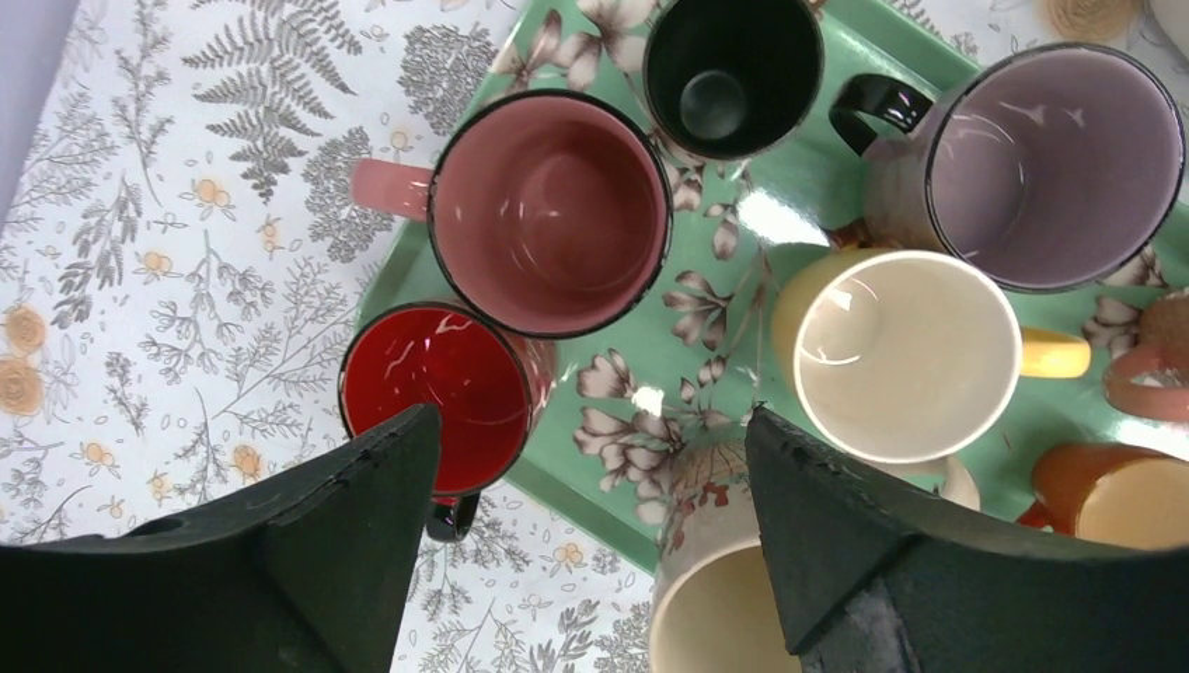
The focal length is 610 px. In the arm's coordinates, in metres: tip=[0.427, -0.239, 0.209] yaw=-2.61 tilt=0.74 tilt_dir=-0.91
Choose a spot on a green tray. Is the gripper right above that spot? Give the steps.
Green tray: at (798, 185)
Spot straight below the gripper: (630, 330)
Gap right in the picture: about 0.086 m
Gap up in the picture: about 0.077 m
Picture right, in the arm's axes = (cos(yaw), sin(yaw)) = (cos(-2.61), sin(-2.61)) = (-0.862, -0.507)
Picture up, in the arm's axes = (-sin(yaw), cos(yaw)) = (0.507, -0.862)
Move = gap right * picture right + gap up * picture up = 0.086 * (-0.862, -0.507) + 0.077 * (0.507, -0.862) = (-0.035, -0.110) m
Target = tip + move = (0.427, -0.239) + (-0.035, -0.110) = (0.392, -0.349) m
Distance to move = sqrt((-0.035)^2 + (-0.110)^2) = 0.115 m
Lined up (within 0.02 m)? 0.115 >= 0.02, so no
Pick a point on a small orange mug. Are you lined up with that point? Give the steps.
Small orange mug: at (1112, 487)
Spot straight below the gripper: (630, 330)
Gap right in the picture: about 0.222 m
Gap up in the picture: about -0.061 m
Picture right, in the arm's axes = (cos(yaw), sin(yaw)) = (cos(-2.61), sin(-2.61)) = (-0.862, -0.507)
Picture up, in the arm's axes = (-sin(yaw), cos(yaw)) = (0.507, -0.862)
Move = gap right * picture right + gap up * picture up = 0.222 * (-0.862, -0.507) + (-0.061) * (0.507, -0.862) = (-0.222, -0.060) m
Target = tip + move = (0.427, -0.239) + (-0.222, -0.060) = (0.205, -0.299) m
Distance to move = sqrt((-0.222)^2 + (-0.060)^2) = 0.230 m
Lined up (within 0.02 m)? 0.230 >= 0.02, so no
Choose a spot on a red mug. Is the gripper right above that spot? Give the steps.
Red mug: at (543, 204)
Spot straight below the gripper: (630, 330)
Gap right in the picture: about -0.047 m
Gap up in the picture: about 0.068 m
Picture right, in the arm's axes = (cos(yaw), sin(yaw)) = (cos(-2.61), sin(-2.61)) = (-0.862, -0.507)
Picture up, in the arm's axes = (-sin(yaw), cos(yaw)) = (0.507, -0.862)
Move = gap right * picture right + gap up * picture up = -0.047 * (-0.862, -0.507) + 0.068 * (0.507, -0.862) = (0.075, -0.035) m
Target = tip + move = (0.427, -0.239) + (0.075, -0.035) = (0.502, -0.274) m
Distance to move = sqrt(0.075^2 + (-0.035)^2) = 0.083 m
Lined up (within 0.02 m)? 0.083 >= 0.02, so no
